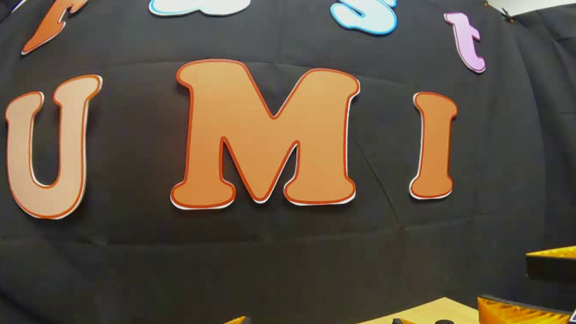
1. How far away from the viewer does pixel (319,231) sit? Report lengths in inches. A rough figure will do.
Its depth is about 22 in.
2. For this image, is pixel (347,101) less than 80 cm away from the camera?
yes
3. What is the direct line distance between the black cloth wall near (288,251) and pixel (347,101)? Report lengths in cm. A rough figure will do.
Somewhere around 38 cm.
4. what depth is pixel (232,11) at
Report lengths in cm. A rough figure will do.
Approximately 52 cm.
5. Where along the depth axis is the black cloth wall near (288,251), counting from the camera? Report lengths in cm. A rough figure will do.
The depth is 54 cm.
